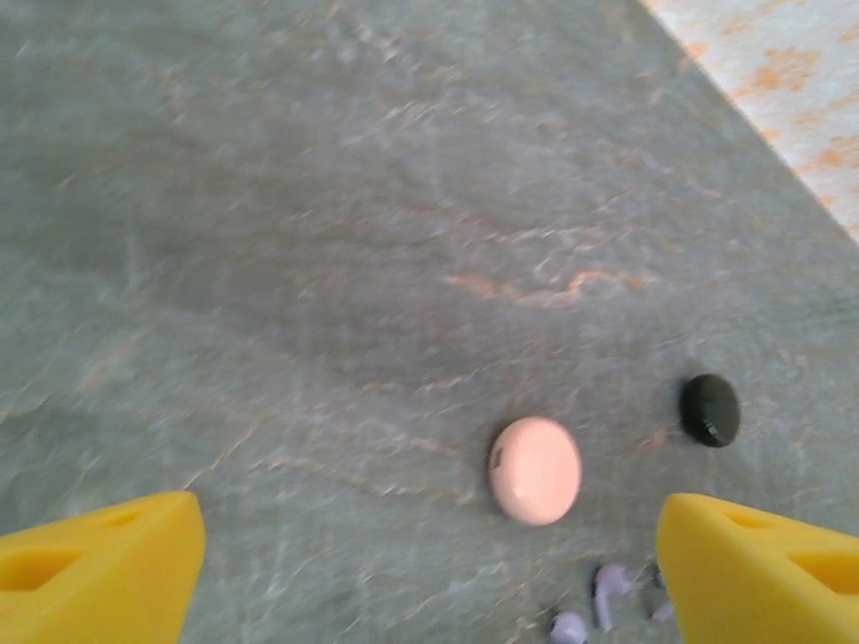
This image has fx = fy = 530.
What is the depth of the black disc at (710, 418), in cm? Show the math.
True size ≈ 4.7 cm
Edges: (710, 373), (710, 446)
Size in the image = 446 − 373 = 73 px
Distance from the camera = focal length × true size ÷ size in the image = 530 × 4.7 ÷ 73 = 34.1 cm
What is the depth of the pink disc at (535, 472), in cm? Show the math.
True size ≈ 4.9 cm
Edges: (535, 416), (535, 525)
Size in the image = 525 − 416 = 109 px
Distance from the camera = focal length × true size ÷ size in the image = 530 × 4.9 ÷ 109 = 23.8 cm
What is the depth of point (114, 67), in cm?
18.6
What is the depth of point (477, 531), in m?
0.240
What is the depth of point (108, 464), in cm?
16.4
